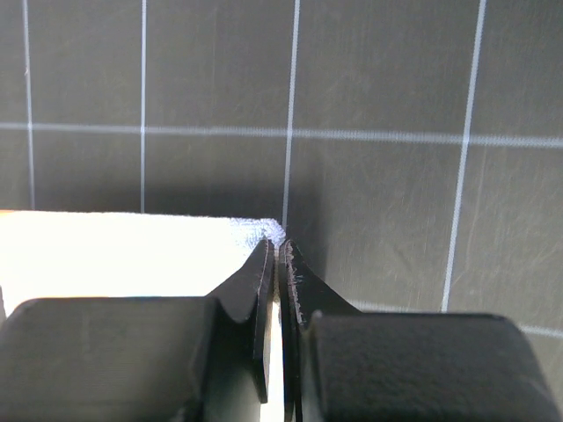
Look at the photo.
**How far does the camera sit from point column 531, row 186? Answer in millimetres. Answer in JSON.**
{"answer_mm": 191}

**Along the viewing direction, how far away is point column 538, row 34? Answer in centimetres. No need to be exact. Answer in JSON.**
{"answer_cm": 18}

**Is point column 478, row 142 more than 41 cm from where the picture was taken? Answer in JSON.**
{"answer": false}

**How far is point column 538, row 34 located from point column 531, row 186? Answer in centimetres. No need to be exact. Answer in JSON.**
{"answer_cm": 8}

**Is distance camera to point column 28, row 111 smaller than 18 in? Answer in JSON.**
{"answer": true}

